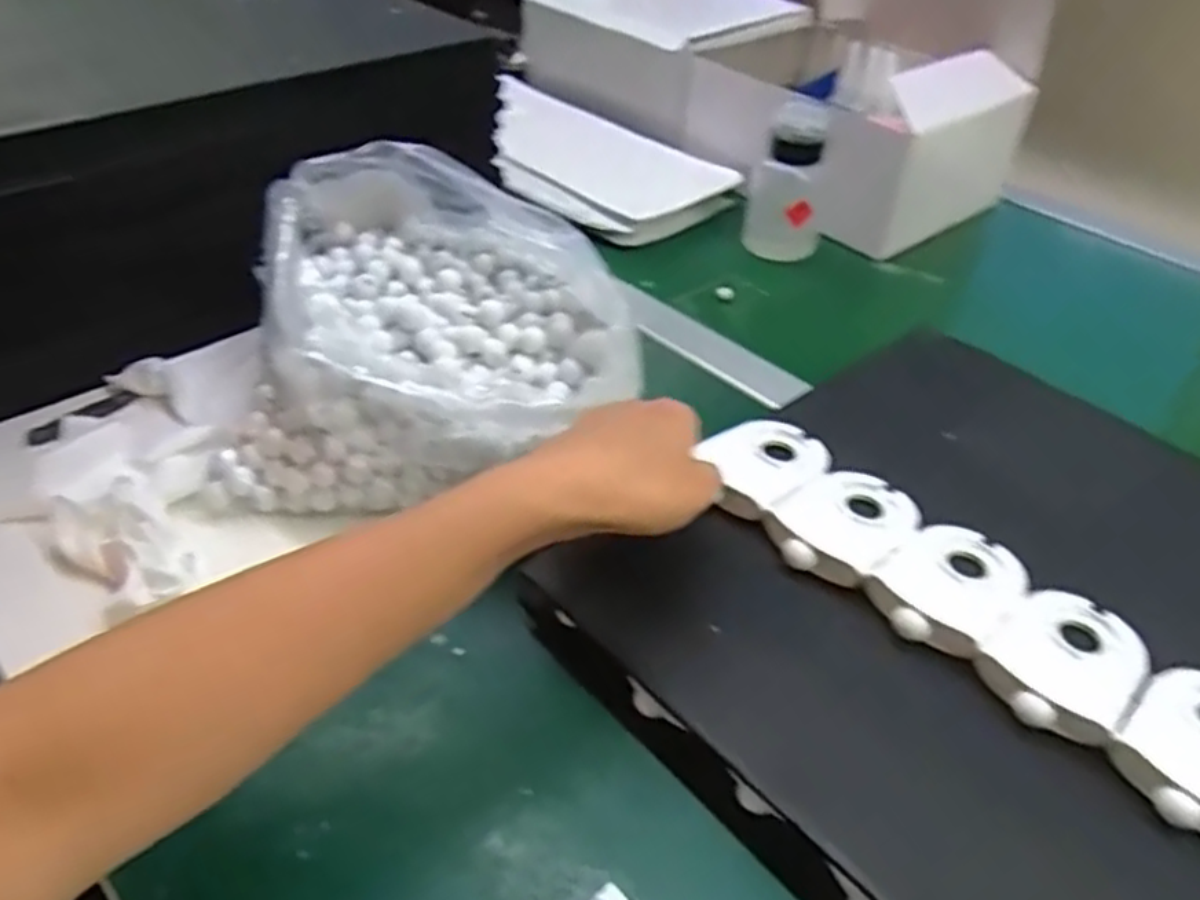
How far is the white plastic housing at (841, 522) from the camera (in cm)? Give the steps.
Edge pixels: (792, 567), (883, 480)
Actual span: about 6.5 cm
Span in pixels = sqrt((883 - 792)^2 + (567 - 480)^2) = 126 px
Focal length: about 890 px
Depth = focal length * actual span / span in pixels = 890 * 6.5 / 126 = 45.9 cm
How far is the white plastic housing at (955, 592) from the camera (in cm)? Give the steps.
Edge pixels: (984, 536), (901, 637)
Actual span: about 6.4 cm
Span in pixels = sqrt((984 - 901)^2 + (637 - 536)^2) = 131 px
Depth = focal length * actual span / span in pixels = 890 * 6.4 / 131 = 43.5 cm
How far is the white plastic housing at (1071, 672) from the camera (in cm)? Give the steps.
Edge pixels: (997, 628), (1128, 707)
Actual span: about 6.9 cm
Span in pixels = sqrt((1128 - 997)^2 + (707 - 628)^2) = 153 px
Depth = focal length * actual span / span in pixels = 890 * 6.9 / 153 = 40.1 cm
